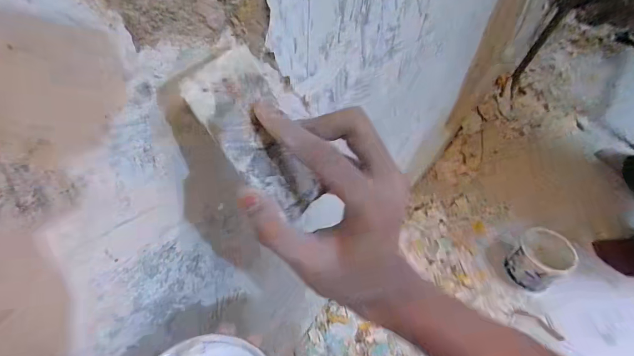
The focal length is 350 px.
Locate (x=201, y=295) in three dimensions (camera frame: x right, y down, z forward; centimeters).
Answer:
(-10.6, 10.9, 32.0)

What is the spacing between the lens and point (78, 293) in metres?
0.20

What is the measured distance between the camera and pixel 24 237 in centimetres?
15.7

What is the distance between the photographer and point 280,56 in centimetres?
24.1

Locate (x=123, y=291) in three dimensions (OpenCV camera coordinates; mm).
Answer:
(-127, 75, 228)

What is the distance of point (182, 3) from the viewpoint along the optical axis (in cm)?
16.9

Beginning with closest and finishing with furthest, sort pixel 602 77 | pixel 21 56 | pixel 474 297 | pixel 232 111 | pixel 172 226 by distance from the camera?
pixel 21 56 → pixel 232 111 → pixel 172 226 → pixel 474 297 → pixel 602 77

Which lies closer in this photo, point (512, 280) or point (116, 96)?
point (116, 96)

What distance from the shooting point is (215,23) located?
18.6cm

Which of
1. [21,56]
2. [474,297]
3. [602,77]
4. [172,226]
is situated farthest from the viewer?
[602,77]

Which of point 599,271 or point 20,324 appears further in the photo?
point 599,271

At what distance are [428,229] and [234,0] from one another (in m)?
0.72

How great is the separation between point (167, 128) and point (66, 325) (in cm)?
13.0

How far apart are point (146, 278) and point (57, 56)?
16.1cm

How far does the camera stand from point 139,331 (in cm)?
26.6

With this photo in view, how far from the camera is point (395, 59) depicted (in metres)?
0.42

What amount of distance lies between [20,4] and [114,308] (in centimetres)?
18.7

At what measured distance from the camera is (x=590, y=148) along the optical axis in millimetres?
1140

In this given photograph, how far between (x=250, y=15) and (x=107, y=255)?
163 mm

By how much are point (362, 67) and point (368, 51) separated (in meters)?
0.02

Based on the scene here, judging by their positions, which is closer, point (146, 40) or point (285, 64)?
point (146, 40)

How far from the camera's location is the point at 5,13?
114 millimetres

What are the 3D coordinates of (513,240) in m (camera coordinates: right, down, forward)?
(0.474, 0.152, 0.836)
